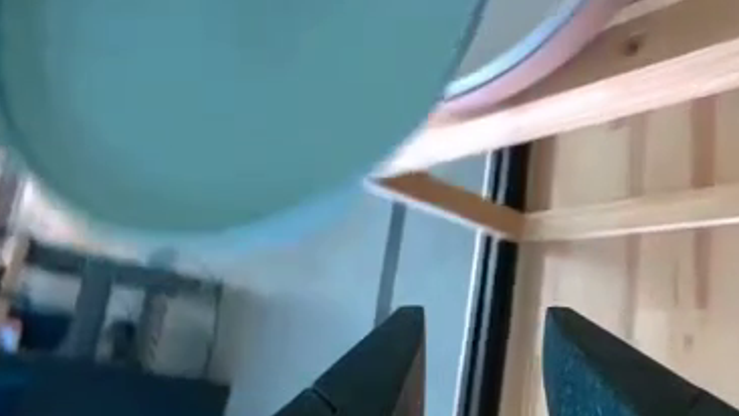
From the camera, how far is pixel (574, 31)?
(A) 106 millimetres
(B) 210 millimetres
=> B
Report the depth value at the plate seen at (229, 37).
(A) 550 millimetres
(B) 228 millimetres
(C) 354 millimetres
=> B
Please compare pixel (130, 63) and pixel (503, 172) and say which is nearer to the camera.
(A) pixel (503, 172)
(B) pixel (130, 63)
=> B
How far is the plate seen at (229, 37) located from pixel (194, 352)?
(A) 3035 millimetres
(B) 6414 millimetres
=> A
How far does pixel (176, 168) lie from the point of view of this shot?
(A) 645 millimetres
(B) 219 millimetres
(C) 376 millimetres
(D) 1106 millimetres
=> B
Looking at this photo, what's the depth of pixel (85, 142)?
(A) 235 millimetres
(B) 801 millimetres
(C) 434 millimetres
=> A
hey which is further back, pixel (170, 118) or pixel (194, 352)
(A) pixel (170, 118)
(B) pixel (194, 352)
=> B
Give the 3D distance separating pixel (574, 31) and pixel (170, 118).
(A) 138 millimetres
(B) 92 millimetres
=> A
